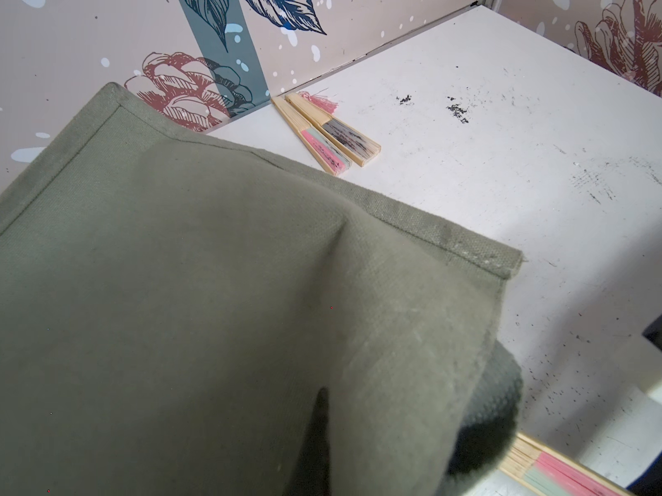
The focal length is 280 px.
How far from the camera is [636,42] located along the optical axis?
48.7 cm

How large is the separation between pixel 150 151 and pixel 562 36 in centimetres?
81.2

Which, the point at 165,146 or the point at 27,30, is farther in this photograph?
the point at 27,30

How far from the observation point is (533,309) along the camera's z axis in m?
0.32

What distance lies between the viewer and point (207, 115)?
1.663ft

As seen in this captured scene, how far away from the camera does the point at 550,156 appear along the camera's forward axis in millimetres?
414

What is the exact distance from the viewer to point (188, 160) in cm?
17.9

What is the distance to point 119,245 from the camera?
0.516 ft

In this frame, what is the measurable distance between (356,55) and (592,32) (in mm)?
464

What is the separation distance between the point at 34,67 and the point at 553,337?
2.282ft

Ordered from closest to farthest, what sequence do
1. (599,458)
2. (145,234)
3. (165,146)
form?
(145,234) < (165,146) < (599,458)

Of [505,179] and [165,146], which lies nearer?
[165,146]

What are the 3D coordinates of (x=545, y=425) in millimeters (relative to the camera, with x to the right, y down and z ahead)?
(206, 159, 267)

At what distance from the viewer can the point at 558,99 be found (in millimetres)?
469

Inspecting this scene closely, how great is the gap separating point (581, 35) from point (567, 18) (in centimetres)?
4.5

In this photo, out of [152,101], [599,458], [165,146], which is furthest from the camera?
[152,101]

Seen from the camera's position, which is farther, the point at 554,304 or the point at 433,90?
the point at 433,90

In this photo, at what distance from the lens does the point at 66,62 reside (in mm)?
369

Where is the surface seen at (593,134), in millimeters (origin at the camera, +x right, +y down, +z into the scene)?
(414, -168, 429)

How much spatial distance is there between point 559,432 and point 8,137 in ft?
2.44

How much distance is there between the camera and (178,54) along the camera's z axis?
16.76 inches

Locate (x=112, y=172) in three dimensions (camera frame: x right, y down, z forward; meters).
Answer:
(-0.139, -0.045, 0.178)

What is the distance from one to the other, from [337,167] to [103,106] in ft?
0.92
